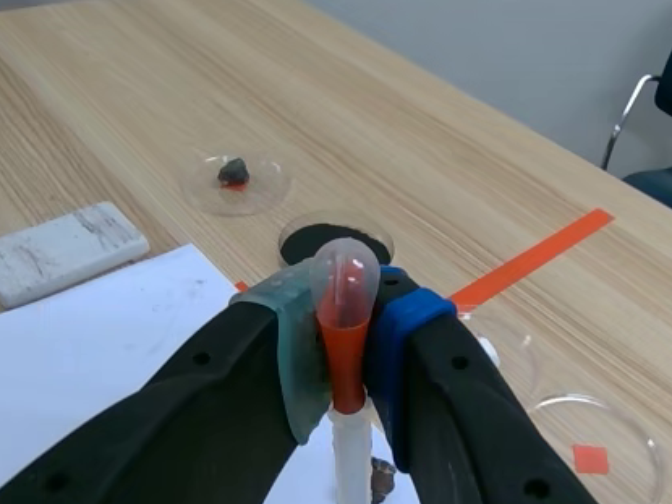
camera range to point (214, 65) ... 0.734 m
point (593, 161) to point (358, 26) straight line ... 0.565 m
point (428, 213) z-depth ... 0.551 m
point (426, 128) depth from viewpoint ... 0.663 m
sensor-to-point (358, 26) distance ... 1.314 m
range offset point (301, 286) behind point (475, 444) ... 0.042 m
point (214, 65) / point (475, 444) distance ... 0.718 m
